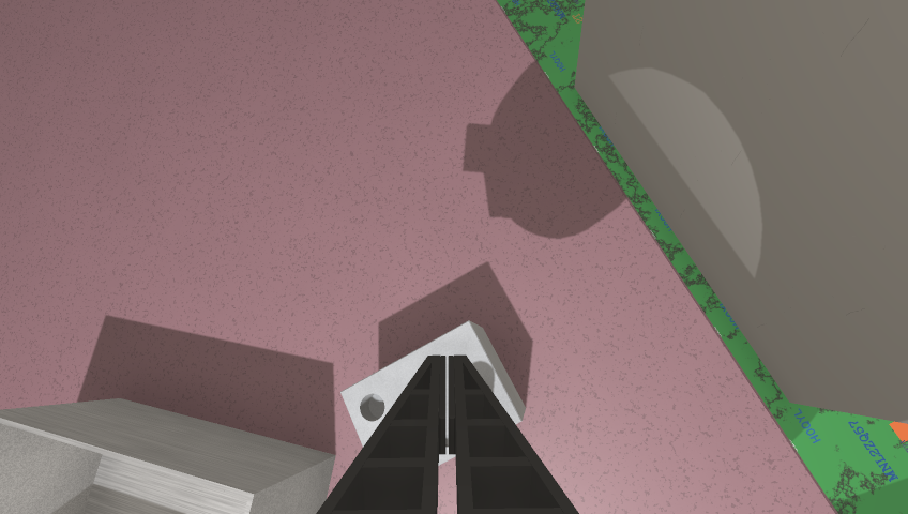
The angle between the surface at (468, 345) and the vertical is 90 deg.
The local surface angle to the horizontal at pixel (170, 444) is 90 deg.
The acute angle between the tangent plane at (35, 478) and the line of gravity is 0 deg.
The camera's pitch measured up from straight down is 17 deg.
